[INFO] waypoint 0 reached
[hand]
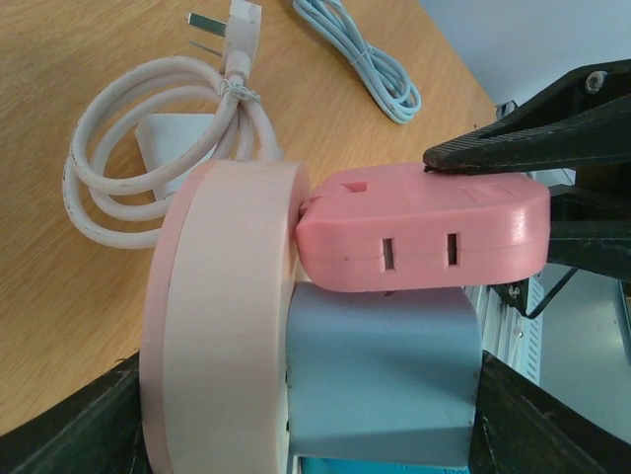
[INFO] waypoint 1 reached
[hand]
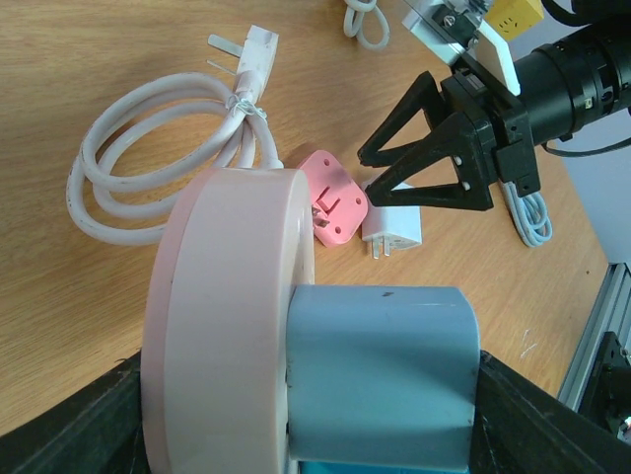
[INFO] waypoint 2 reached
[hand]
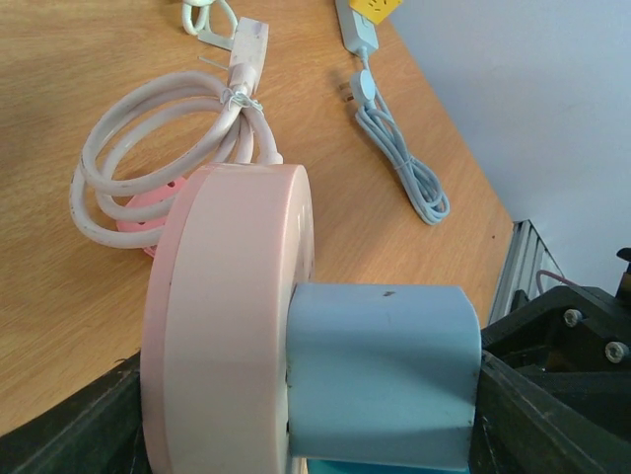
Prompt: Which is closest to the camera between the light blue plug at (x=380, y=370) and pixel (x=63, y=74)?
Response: the light blue plug at (x=380, y=370)

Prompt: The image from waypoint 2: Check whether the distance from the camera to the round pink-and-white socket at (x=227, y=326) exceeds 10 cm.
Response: no

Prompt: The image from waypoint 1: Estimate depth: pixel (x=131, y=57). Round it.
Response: approx. 24 cm

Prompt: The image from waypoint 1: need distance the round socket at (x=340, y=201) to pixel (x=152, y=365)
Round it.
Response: approx. 23 cm

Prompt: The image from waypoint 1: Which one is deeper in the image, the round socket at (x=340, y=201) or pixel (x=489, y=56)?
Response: the round socket at (x=340, y=201)

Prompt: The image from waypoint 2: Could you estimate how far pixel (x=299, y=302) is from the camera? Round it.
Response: approx. 9 cm

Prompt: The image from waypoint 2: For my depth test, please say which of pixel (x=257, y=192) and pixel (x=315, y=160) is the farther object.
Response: pixel (x=315, y=160)

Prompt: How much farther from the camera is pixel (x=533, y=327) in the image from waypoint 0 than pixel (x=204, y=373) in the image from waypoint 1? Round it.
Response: 41 cm

